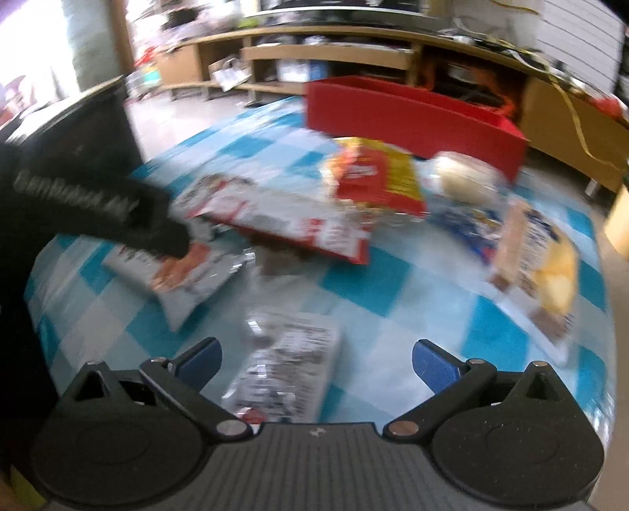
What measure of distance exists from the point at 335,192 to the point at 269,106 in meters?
0.352

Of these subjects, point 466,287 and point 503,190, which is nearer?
point 466,287

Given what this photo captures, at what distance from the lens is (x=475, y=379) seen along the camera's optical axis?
0.242 feet

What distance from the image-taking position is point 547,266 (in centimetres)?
18.0

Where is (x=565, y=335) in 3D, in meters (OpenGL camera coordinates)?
(0.182, -0.045, -0.153)

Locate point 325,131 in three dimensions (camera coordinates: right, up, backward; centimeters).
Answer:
(1.0, 18.5, -35.2)

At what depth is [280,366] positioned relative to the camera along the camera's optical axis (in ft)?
0.526

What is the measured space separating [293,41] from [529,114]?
0.877m

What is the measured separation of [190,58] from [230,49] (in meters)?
0.220

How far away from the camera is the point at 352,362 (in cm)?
17.2

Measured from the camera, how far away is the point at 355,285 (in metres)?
0.207

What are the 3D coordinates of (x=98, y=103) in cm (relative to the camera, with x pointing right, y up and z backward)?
(-27.6, 21.4, -24.3)

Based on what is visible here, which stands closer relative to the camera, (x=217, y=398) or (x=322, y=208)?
(x=217, y=398)

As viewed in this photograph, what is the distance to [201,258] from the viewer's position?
7.62 inches

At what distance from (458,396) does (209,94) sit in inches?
67.65

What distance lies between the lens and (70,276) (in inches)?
8.71

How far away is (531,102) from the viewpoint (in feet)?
1.938

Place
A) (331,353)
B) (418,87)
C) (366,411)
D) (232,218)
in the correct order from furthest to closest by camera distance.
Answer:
1. (418,87)
2. (232,218)
3. (331,353)
4. (366,411)

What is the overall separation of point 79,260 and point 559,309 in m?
0.436

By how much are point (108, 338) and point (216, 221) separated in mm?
128

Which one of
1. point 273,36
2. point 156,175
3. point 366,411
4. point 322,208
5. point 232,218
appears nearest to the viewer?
point 366,411

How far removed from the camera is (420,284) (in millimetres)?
207

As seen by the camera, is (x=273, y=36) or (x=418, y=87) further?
(x=273, y=36)
